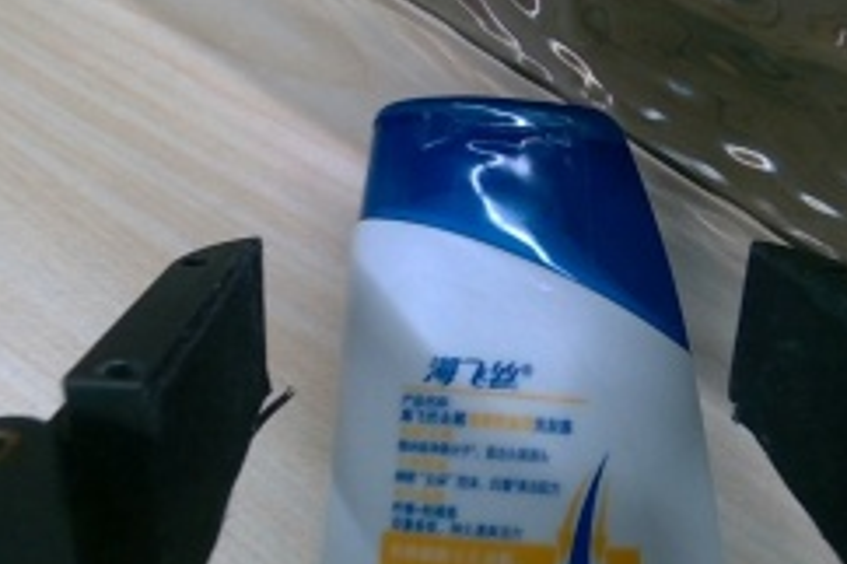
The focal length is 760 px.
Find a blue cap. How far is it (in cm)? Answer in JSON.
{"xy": [502, 169], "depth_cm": 11.2}
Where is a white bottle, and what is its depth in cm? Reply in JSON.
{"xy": [523, 537], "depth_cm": 9.8}
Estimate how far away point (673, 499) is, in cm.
10.4
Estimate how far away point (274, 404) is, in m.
0.138
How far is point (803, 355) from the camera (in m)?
0.084
